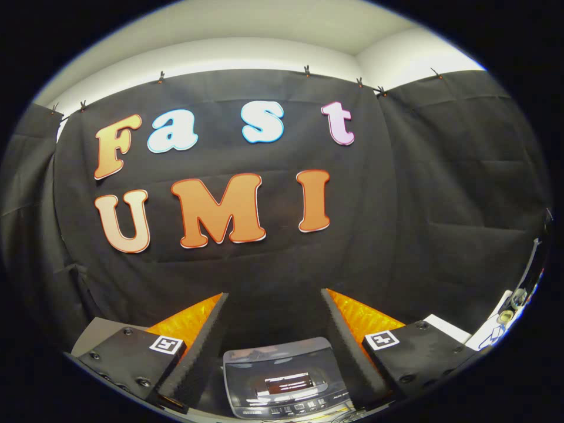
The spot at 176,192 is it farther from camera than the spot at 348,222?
no
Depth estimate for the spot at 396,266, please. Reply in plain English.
About 103.9 centimetres from the camera.
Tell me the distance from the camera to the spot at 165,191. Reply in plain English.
Close to 66.9 centimetres.
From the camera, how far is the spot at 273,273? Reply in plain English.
It's roughly 83.6 centimetres from the lens.
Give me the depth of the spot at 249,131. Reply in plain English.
The spot at 249,131 sits about 75.3 centimetres away.
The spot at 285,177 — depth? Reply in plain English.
I'd estimate 81.6 centimetres.
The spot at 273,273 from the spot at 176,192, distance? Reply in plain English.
Straight line: 59.1 centimetres.
